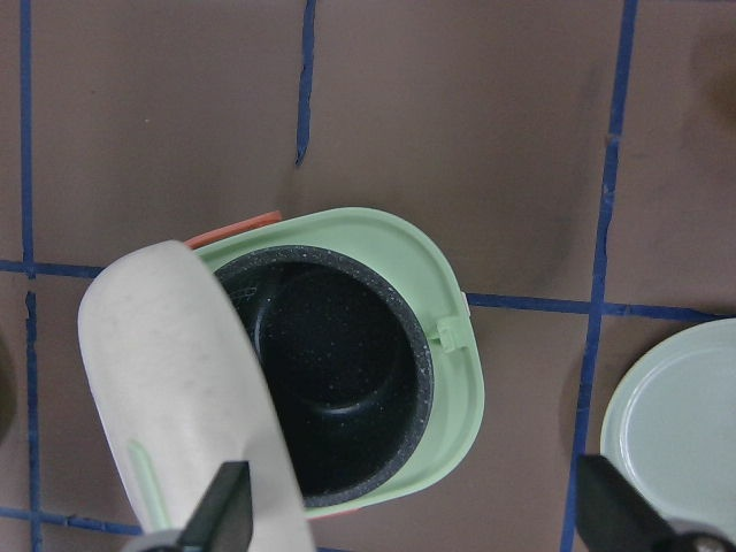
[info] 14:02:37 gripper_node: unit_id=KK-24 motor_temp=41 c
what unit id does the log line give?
the unit id is KK-24.
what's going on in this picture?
a wrist camera looks down at a pale green and white cooker with a black pot inside, next to a white plate on a brownish surface marked with blue lines.
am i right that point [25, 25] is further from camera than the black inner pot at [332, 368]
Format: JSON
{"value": true}
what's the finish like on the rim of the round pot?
it's dark with fine, lighter speckles all over it.
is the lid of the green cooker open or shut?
it's open, tipped back away from the pot.
